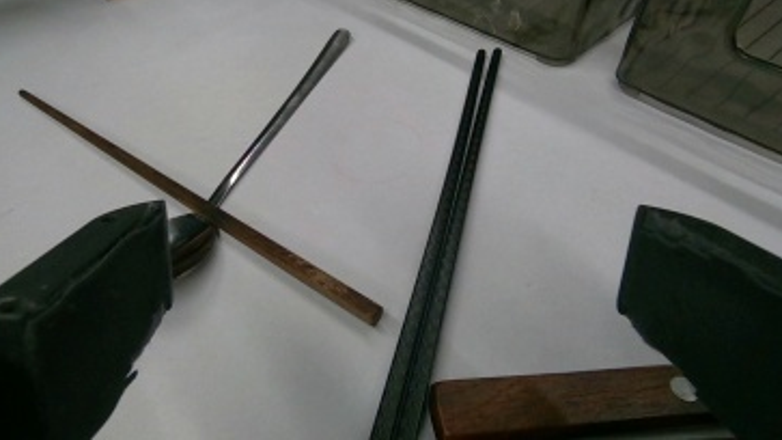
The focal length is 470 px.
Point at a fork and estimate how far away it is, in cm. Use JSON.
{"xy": [582, 404], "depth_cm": 11.5}
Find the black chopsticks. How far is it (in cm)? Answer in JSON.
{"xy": [444, 236], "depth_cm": 16.4}
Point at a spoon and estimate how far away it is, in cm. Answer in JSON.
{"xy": [261, 145], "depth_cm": 21.2}
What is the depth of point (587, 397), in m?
0.12
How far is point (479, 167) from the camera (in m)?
0.18
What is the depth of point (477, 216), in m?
0.17
